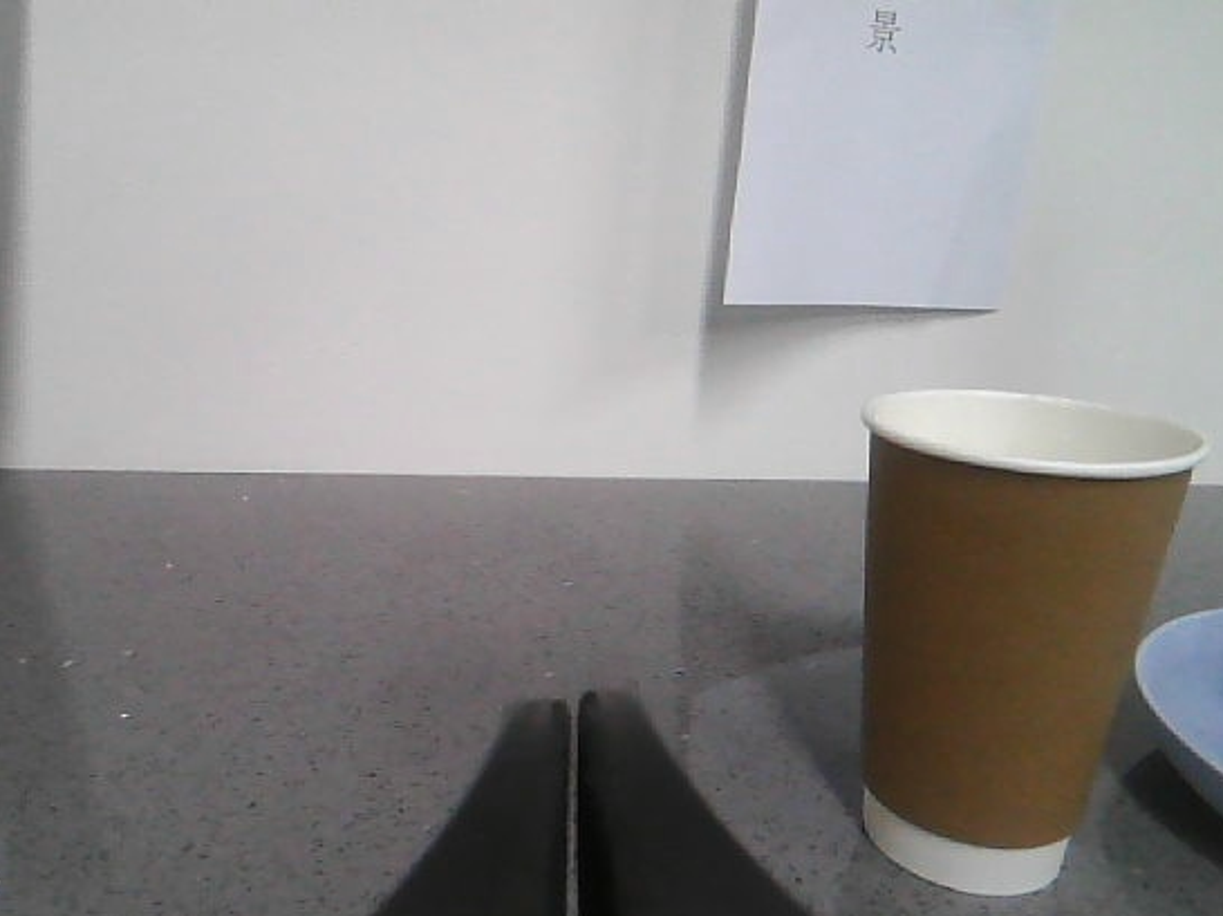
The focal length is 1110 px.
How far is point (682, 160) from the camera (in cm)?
66.4
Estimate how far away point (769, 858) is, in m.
0.321
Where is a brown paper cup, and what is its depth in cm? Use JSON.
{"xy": [1022, 516], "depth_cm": 27.7}
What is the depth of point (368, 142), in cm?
64.4
